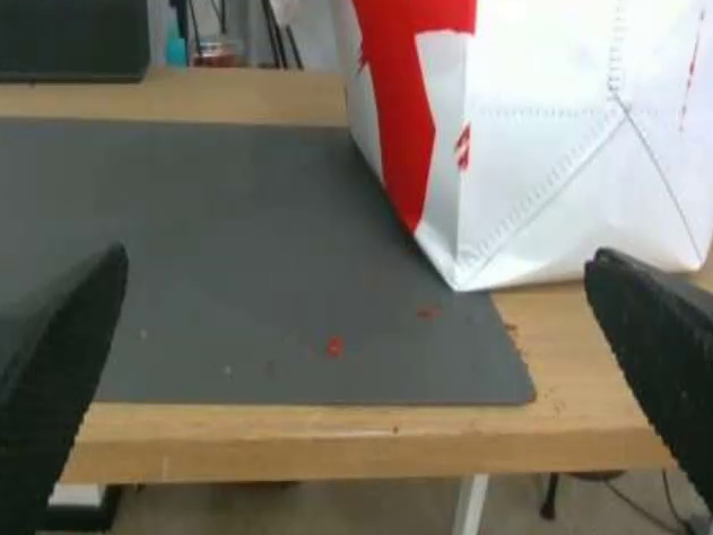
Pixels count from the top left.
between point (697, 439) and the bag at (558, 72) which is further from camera the bag at (558, 72)
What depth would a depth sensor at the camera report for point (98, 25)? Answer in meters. 0.666 meters
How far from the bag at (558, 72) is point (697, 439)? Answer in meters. 0.257 meters
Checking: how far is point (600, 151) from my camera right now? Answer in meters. 0.339 meters
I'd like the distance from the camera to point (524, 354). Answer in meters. 0.293 meters
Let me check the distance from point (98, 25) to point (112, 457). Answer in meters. 0.579 meters
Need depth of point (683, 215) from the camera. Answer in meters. 0.364 meters
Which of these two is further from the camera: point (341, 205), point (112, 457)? point (341, 205)
